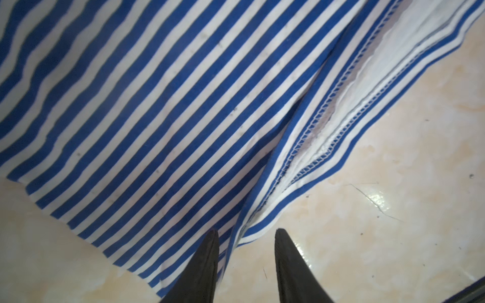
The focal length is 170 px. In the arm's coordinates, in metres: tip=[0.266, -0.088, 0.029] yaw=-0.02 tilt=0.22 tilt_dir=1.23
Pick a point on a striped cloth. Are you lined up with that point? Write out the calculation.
Striped cloth: at (180, 112)
Going straight down, the gripper lands at: (240, 220)
Error right in the image ≈ -0.033 m
Error up in the image ≈ 0.065 m
Image right, in the arm's axes = (cos(yaw), sin(yaw)) = (cos(-0.02), sin(-0.02)) = (1.000, -0.020)
Image up, in the arm's axes = (-sin(yaw), cos(yaw)) = (0.020, 1.000)
Move = error right * image right + error up * image up = -0.033 * (1.000, -0.020) + 0.065 * (0.020, 1.000) = (-0.032, 0.066) m
Target = tip + move = (0.266, -0.088) + (-0.032, 0.066) = (0.234, -0.022) m
Length of the move = sqrt((-0.032)^2 + 0.066^2) = 0.073 m
Lined up (within 0.02 m)? 0.073 >= 0.02, so no
